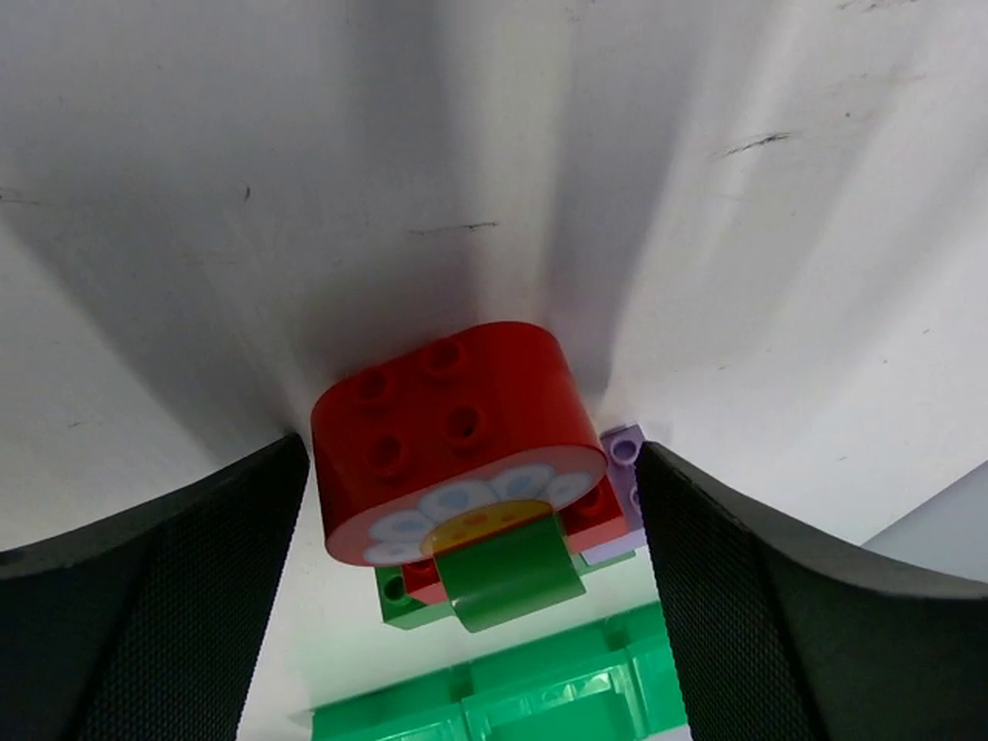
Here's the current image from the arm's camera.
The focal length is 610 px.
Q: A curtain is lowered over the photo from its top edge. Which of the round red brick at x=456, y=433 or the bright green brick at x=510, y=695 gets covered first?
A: The round red brick.
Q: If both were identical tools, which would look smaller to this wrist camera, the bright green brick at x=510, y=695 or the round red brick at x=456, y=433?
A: The bright green brick.
